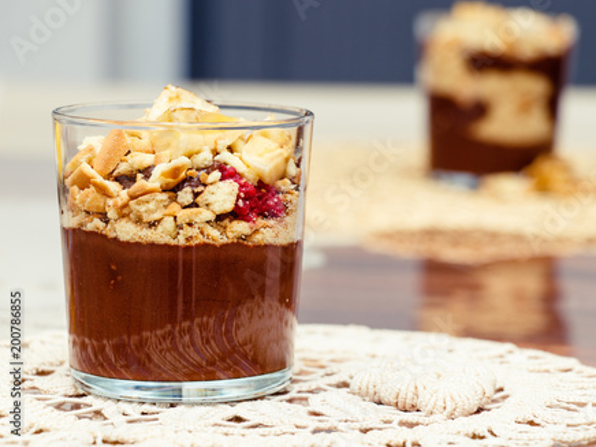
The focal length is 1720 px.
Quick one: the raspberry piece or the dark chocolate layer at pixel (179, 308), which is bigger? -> the dark chocolate layer
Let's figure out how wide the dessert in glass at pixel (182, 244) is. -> 9.4 centimetres
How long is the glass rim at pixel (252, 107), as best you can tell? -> 8.1 centimetres
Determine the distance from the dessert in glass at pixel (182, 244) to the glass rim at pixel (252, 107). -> 6.4 centimetres
